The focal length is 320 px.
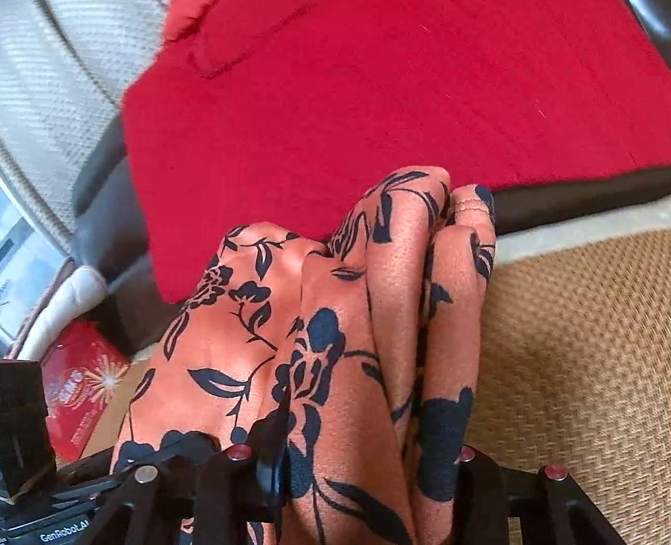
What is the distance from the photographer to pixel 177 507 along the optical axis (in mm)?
62

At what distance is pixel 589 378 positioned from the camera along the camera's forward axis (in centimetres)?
14.8

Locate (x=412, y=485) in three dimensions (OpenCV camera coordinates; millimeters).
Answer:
(21, 57, 70)

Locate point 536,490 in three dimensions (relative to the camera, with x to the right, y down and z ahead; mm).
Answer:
(57, 60, 60)

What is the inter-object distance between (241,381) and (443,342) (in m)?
0.10

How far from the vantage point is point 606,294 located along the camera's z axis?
0.581ft

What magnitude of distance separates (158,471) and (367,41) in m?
0.42

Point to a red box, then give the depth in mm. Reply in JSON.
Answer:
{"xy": [78, 398], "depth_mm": 459}

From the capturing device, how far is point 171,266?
0.52 meters

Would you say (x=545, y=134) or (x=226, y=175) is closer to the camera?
(x=545, y=134)

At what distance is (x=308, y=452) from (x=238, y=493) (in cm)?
2.3

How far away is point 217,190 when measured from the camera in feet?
1.45

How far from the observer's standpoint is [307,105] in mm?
359

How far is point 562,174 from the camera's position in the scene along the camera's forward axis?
0.26m

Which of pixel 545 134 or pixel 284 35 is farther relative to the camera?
pixel 284 35

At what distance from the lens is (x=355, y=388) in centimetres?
7.9

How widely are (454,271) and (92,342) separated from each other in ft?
2.40

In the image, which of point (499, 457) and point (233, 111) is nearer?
point (499, 457)
